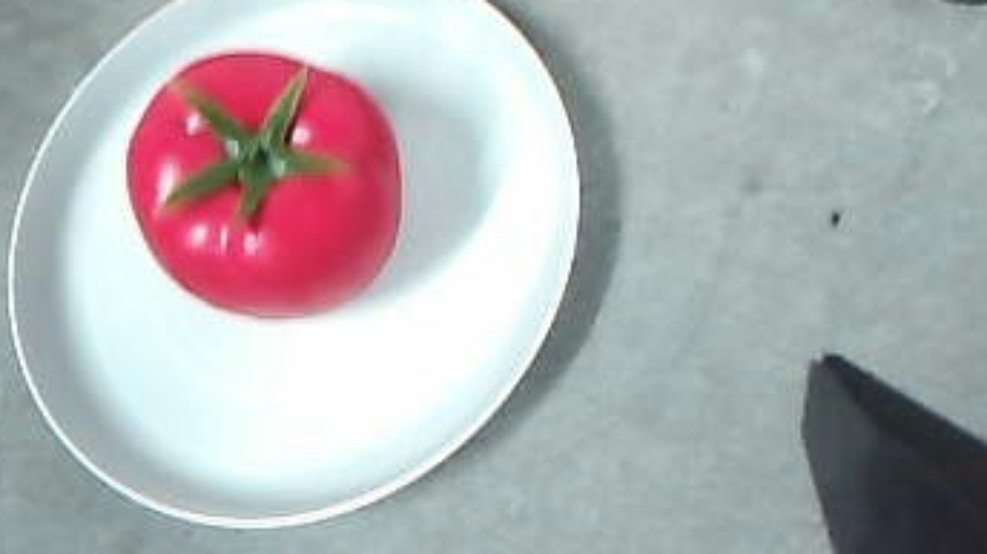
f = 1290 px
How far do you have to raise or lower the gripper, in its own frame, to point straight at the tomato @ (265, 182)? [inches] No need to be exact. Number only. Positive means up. -3
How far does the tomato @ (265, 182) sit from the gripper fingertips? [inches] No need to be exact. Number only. 9
